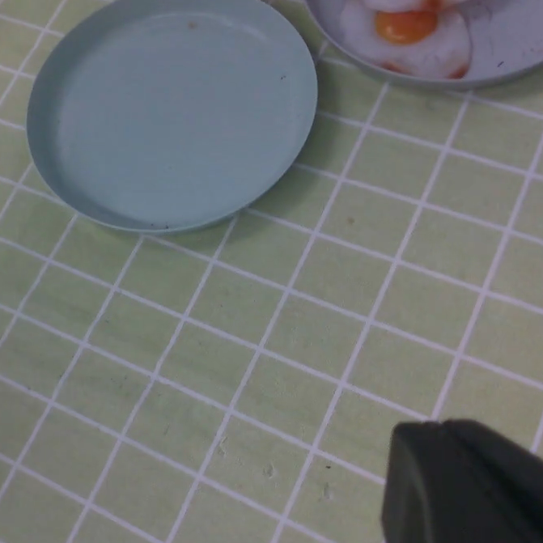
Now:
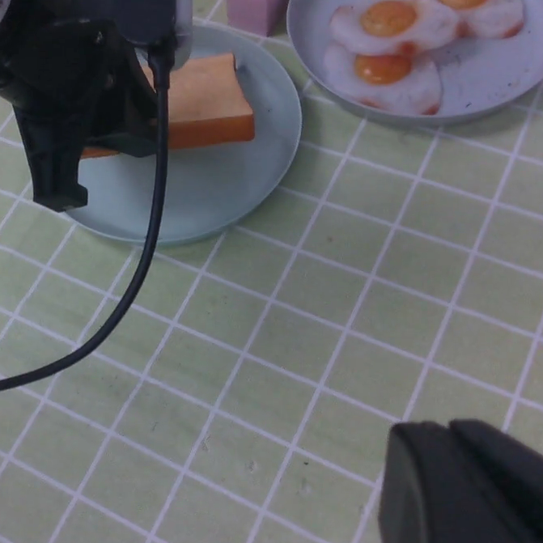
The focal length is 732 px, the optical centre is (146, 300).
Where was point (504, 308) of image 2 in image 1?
[542, 293]
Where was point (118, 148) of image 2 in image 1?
moved
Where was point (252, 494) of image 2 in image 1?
[272, 502]
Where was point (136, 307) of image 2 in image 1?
[144, 300]
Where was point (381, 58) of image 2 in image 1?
[404, 14]
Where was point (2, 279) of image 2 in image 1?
[3, 274]
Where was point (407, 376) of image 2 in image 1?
[436, 370]
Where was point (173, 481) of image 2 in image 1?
[188, 489]
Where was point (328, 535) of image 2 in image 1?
out of view
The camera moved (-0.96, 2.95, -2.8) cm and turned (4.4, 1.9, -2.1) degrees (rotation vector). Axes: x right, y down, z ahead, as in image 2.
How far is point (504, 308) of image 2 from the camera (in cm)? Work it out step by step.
Same point in image 1: (542, 293)
Lens distortion: small
Without the rotation = (542, 293) rotated by (-4.4, -1.9, 2.1) degrees = (511, 363)
Disparity in y = 363 − 308 = 55 px
Pixels from centre = 363 − 300 = 63 px
Depth = (focal length × move down − pixels from centre × move ahead) ÷ disparity = (732 × 2.95 − 63 × (-2.8)) ÷ 55 = (2159.4 − (-176.4)) ÷ 55 = 2335.8 ÷ 55 = 42.5 cm
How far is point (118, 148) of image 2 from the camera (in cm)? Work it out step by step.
Same point in image 1: it moved, so can't triangulate
Depth ≈ 43.7 cm
